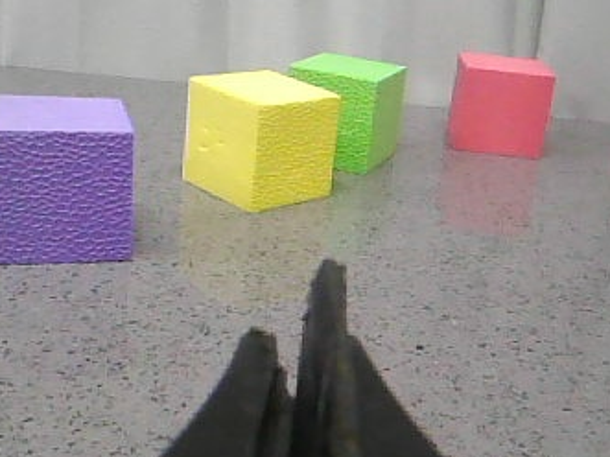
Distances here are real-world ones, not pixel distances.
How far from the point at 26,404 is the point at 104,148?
4.97 inches

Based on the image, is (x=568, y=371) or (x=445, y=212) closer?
(x=568, y=371)

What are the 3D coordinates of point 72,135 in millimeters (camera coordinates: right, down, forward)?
(-98, -39, 380)

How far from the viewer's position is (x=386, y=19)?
2.439 feet

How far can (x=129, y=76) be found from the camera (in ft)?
2.474

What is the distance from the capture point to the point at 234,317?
1.210ft

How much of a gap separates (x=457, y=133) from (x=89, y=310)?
1.159 ft

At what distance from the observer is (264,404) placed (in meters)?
0.101

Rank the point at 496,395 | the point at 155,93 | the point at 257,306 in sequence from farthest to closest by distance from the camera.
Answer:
the point at 155,93
the point at 257,306
the point at 496,395

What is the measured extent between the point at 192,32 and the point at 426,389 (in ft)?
1.600

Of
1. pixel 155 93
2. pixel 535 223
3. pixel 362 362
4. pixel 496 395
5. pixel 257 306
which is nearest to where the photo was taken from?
pixel 362 362

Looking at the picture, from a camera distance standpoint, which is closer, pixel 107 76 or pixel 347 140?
pixel 347 140

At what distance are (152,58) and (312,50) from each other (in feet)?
0.439

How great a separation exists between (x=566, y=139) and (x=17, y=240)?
0.459 m

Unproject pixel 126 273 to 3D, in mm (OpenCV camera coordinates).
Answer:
(-78, 20, 397)

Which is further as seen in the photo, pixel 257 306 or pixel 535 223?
pixel 535 223

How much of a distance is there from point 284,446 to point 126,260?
309 millimetres

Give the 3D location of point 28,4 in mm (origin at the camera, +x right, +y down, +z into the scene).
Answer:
(-224, -182, 731)

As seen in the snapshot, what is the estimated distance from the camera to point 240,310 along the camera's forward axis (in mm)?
374

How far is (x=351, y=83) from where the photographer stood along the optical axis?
548 mm

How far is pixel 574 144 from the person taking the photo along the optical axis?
693mm

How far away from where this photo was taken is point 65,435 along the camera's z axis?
28.5cm

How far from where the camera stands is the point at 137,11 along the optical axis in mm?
736
